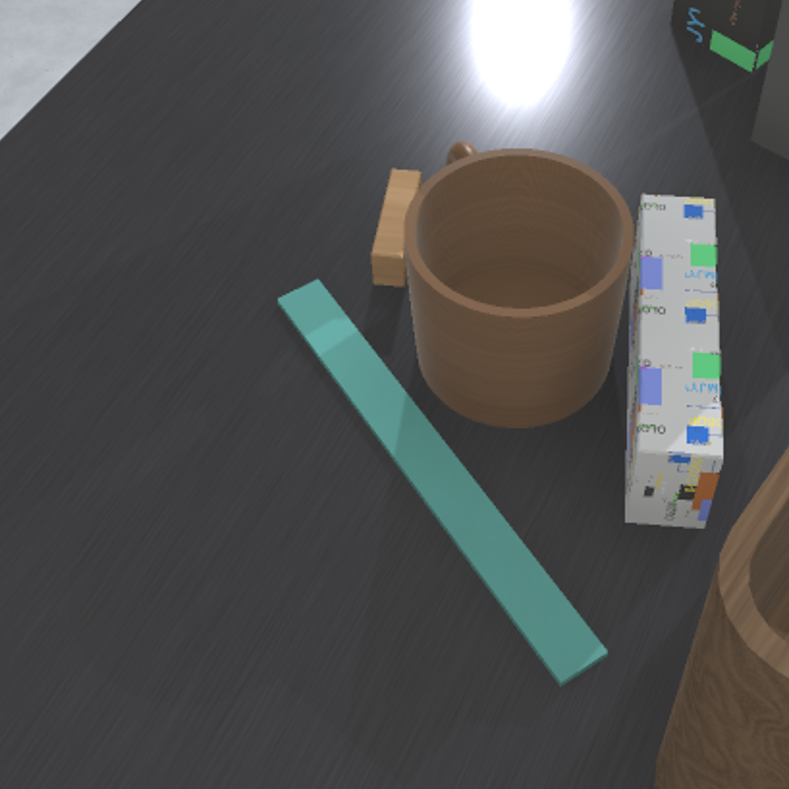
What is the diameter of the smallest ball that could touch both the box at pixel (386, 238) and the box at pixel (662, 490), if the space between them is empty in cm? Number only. 10
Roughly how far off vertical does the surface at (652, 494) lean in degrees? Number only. 0
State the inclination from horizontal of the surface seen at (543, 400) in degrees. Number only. 87
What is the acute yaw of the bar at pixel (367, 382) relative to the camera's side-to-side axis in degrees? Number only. 59
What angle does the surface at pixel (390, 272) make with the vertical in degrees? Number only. 0
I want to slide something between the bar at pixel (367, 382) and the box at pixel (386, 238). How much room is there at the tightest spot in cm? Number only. 2
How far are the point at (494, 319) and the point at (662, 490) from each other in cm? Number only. 9
